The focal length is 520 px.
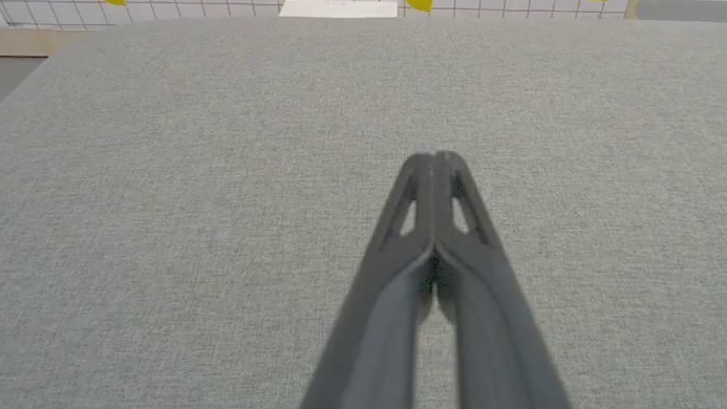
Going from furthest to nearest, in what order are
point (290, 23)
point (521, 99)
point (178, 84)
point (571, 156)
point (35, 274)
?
point (290, 23) > point (178, 84) > point (521, 99) > point (571, 156) > point (35, 274)

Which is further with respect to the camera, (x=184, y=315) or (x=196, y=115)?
(x=196, y=115)

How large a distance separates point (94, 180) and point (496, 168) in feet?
0.829

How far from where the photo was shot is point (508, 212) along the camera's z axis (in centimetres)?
29.4

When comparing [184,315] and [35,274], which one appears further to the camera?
[35,274]

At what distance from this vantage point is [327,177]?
12.63 inches

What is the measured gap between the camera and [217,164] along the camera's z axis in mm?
337

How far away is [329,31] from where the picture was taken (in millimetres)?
461

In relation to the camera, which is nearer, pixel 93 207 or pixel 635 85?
pixel 93 207

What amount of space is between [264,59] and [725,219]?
0.351 metres

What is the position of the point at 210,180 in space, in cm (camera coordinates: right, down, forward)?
(-9.4, -1.6, 32.7)

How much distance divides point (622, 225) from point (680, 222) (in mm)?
35

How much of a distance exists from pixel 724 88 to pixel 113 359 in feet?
1.446

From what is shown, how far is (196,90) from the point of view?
1.305 ft

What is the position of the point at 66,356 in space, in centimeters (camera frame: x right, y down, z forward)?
(-13.8, 7.0, 26.2)

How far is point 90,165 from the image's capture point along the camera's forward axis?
0.349m

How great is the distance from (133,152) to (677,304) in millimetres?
336

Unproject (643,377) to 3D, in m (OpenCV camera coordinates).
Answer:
(0.127, 0.079, 0.233)

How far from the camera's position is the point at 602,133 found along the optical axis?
1.093 feet

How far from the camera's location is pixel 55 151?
1.196ft

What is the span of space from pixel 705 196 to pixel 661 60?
0.166 m

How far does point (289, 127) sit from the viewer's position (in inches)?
14.02

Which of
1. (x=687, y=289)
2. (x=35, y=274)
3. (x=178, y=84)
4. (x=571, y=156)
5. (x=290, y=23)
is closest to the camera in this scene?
(x=687, y=289)
